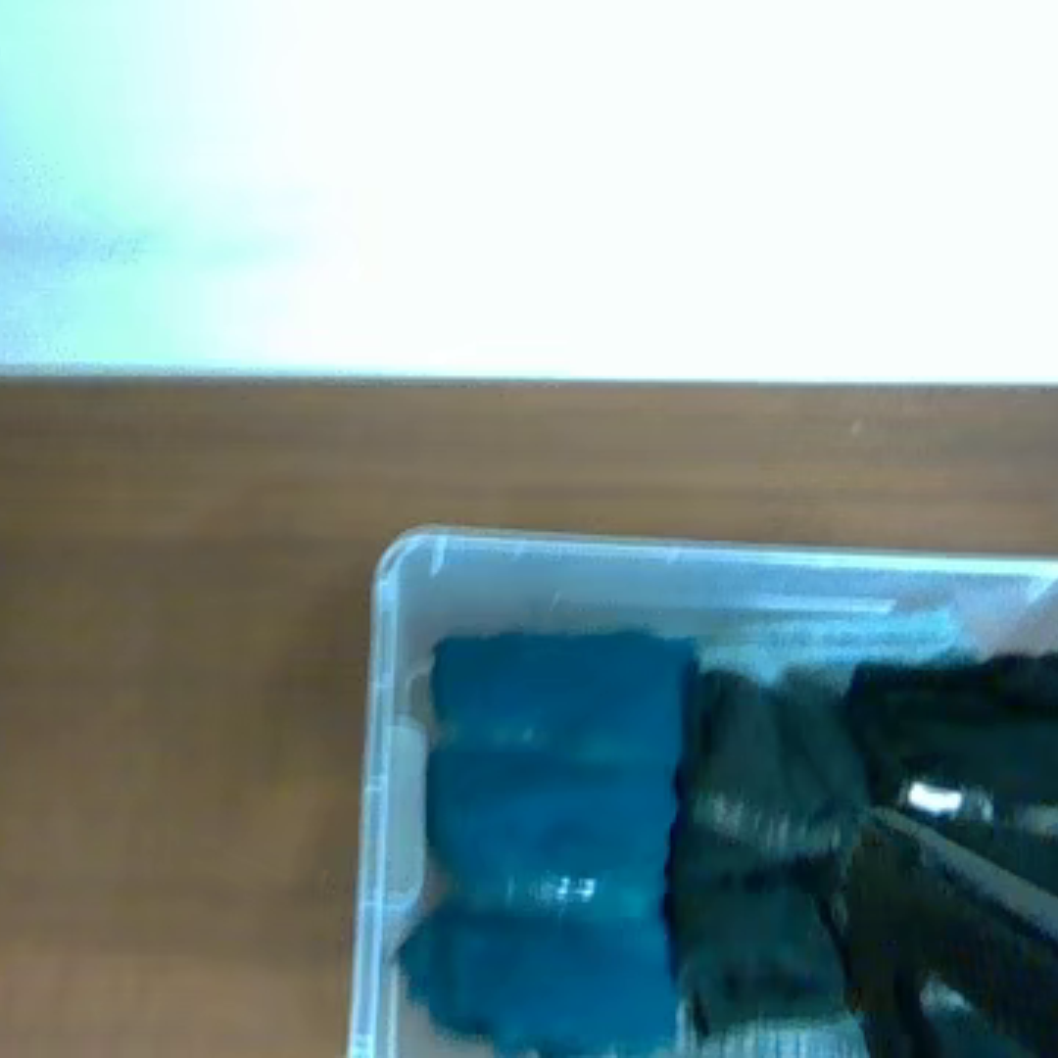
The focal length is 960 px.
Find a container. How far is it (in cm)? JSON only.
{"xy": [462, 577], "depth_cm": 52.5}
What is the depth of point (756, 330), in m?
0.703
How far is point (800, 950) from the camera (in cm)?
40.3
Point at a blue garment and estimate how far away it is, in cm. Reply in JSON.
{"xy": [574, 695], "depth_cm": 46.7}
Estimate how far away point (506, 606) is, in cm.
54.3
